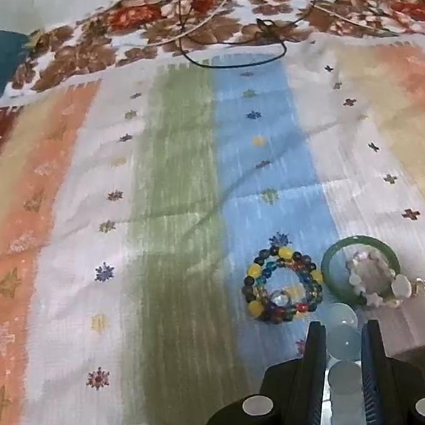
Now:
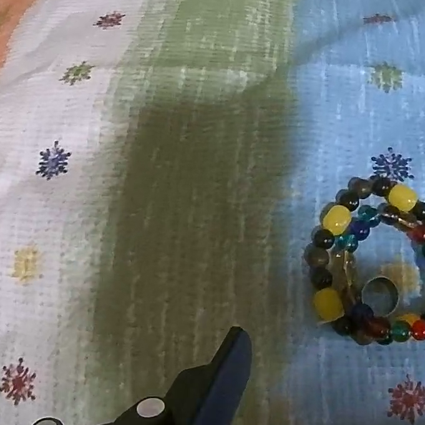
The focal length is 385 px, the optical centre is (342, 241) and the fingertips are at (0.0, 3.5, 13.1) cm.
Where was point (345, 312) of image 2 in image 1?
[264, 309]
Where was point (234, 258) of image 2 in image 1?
[207, 298]
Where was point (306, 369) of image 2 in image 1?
[250, 341]
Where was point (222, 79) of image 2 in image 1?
[186, 218]
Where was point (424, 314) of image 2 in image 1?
[305, 303]
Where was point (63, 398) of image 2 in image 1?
[127, 379]
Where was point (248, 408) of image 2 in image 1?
[223, 365]
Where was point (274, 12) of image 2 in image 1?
[206, 176]
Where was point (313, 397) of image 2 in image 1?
[256, 353]
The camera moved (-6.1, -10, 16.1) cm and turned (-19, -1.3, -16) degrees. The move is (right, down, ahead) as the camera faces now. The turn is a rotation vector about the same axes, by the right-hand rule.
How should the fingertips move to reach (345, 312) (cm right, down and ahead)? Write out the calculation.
In image 1: (264, 309)
Lens distortion: small
Without the rotation = (264, 309) rotated by (19, 1.3, 16) degrees = (275, 159)
Shift in y = 159 - 312 = -153 px
Pixels from centre = 159 - 241 = -82 px
Depth = (focal length * move down - pixels from centre * move ahead) / shift = (385 * (-10) - (-82) * 16.1) / (-153) = (-3850 - (-1320.2)) / (-153) = -2529.8 / (-153) = 16.5 cm
Right of the camera = (x - centre x) * depth / focal length = (345 - 342) * 16.5 / 385 = 0.1 cm
Down from the camera = (y - centre y) * depth / focal length = (312 - 241) * 16.5 / 385 = 3.0 cm
Offset = (right, down, depth) - fingertips = (0.1, 3.0, 16.5) - (0.0, 3.5, 13.1) = (0.1, -0.5, 3.4) cm
Would the fingertips close on that exact spot? no
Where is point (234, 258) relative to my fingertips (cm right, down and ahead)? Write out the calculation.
In image 1: (207, 298)
Lens distortion: small
Without the rotation = (207, 298) rotated by (19, 1.3, 16) degrees = (221, 132)
Shift in y = 132 - 258 = -126 px
Pixels from centre = 132 - 241 = -109 px
Depth = (focal length * move down - pixels from centre * move ahead) / shift = (385 * (-10) - (-109) * 16.1) / (-126) = (-3850 - (-1754.9)) / (-126) = -2095.1 / (-126) = 16.6 cm
Right of the camera = (x - centre x) * depth / focal length = (234 - 342) * 16.6 / 385 = -4.7 cm
Down from the camera = (y - centre y) * depth / focal length = (258 - 241) * 16.6 / 385 = 0.7 cm
Offset = (right, down, depth) - fingertips = (-4.7, 0.7, 16.6) - (0.0, 3.5, 13.1) = (-4.7, -2.8, 3.5) cm
Would the fingertips close on that exact spot? no
